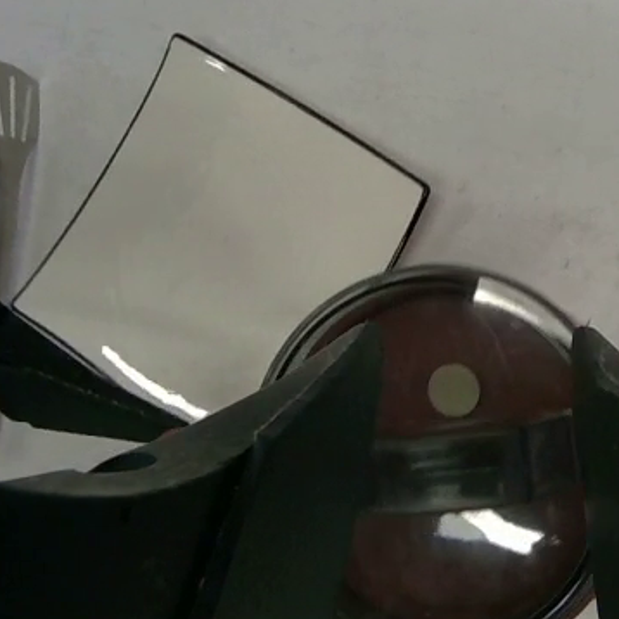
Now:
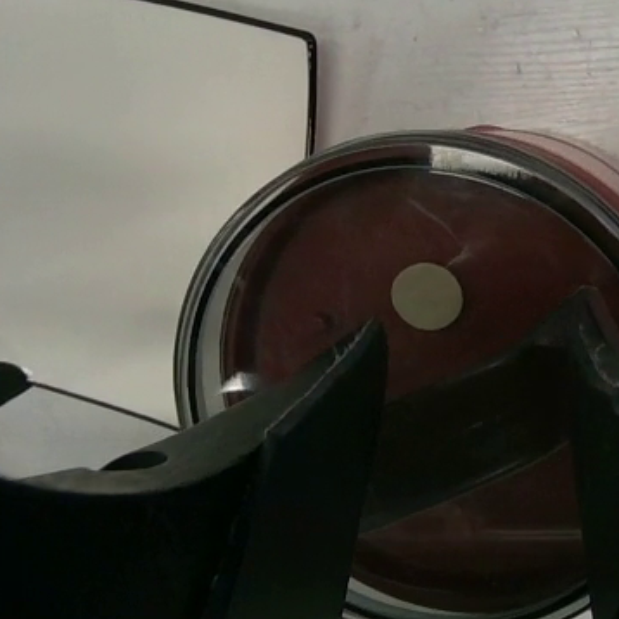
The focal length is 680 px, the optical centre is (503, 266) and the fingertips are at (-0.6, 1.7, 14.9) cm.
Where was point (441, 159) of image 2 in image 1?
[485, 288]
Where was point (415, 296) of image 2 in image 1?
[445, 388]
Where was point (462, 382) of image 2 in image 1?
[471, 439]
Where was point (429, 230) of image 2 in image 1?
[465, 341]
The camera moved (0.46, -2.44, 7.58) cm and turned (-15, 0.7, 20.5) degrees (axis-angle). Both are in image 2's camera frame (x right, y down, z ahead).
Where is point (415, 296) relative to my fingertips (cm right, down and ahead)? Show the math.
Match in image 1: (445, 388)
Lens distortion: small
With the camera's turn undone = (445, 388) rotated by (15, -0.7, -20.5) degrees = (452, 226)
Shift in y = 226 - 296 = -70 px
Pixels from centre = 226 - 266 = -40 px
Depth = (focal length * move down - pixels from centre * move ahead) / shift = (680 * (-2.44) - (-40) * 7.58) / (-70) = (-1659.2 - (-303.2)) / (-70) = -1356 / (-70) = 19.4 cm
Right of the camera = (x - centre x) * depth / focal length = (415 - 503) * 19.4 / 680 = -2.5 cm
Down from the camera = (y - centre y) * depth / focal length = (296 - 266) * 19.4 / 680 = 0.9 cm
From the fingertips = (right, down, depth) - fingertips = (-2.5, 0.9, 19.4) - (-0.6, 1.7, 14.9) = (-1.9, -0.8, 4.5) cm
Between the fingers? no
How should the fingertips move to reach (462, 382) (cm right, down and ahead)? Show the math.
Match in image 1: (471, 439)
Lens distortion: small
With the camera's turn undone = (471, 439) rotated by (15, -0.7, -20.5) degrees = (494, 263)
Shift in y = 263 - 382 = -119 px
Pixels from centre = 263 - 266 = -3 px
Depth = (focal length * move down - pixels from centre * move ahead) / shift = (680 * (-2.44) - (-3) * 7.58) / (-119) = (-1659.2 - (-22.74)) / (-119) = -1636.46 / (-119) = 13.8 cm
Right of the camera = (x - centre x) * depth / focal length = (462 - 503) * 13.8 / 680 = -0.8 cm
Down from the camera = (y - centre y) * depth / focal length = (382 - 266) * 13.8 / 680 = 2.4 cm
From the fingertips = (right, down, depth) - fingertips = (-0.8, 2.4, 13.8) - (-0.6, 1.7, 14.9) = (-0.2, 0.7, -1.1) cm
Between the fingers? yes
